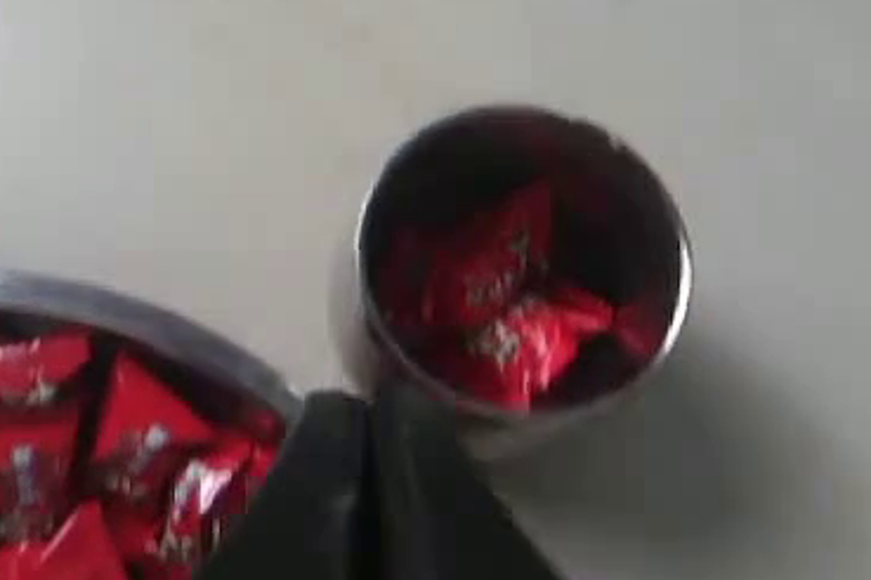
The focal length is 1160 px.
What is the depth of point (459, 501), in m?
0.092
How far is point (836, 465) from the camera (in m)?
0.289
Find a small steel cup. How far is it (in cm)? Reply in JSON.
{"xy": [619, 229], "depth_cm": 24.6}
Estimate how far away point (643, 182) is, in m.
0.233
